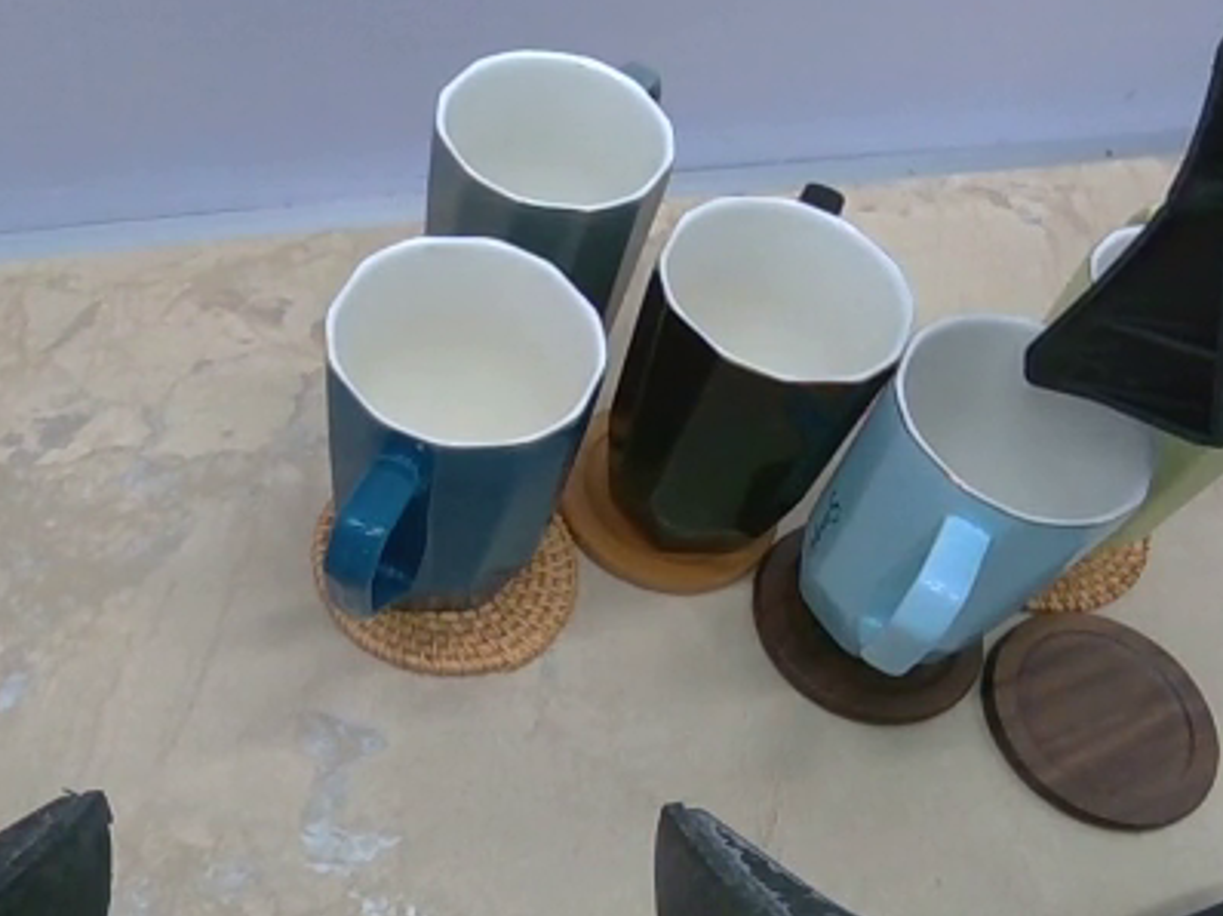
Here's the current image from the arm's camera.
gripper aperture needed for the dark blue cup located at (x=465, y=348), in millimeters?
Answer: Somewhere near 74 millimeters.
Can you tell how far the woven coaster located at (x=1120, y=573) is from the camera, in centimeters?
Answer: I'd say 48.3 centimeters.
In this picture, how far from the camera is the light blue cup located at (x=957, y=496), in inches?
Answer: Close to 13.7 inches.
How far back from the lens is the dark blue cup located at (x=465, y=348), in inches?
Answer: Looks like 14.3 inches.
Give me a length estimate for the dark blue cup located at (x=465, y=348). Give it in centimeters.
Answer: 12.1 centimeters end to end.
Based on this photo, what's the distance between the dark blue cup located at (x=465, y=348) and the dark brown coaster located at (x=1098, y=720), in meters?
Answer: Looks like 0.278 meters.
